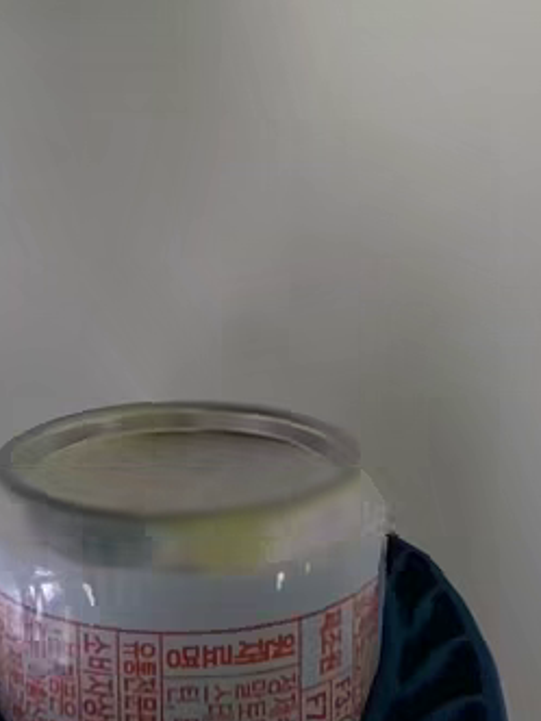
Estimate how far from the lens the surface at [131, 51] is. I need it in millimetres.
152 millimetres
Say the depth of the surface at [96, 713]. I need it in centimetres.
9.2 centimetres
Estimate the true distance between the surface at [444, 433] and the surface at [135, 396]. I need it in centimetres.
5.5 centimetres
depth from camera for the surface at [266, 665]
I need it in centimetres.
9.2 centimetres
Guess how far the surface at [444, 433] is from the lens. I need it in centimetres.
15.7 centimetres
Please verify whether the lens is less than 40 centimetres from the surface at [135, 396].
yes
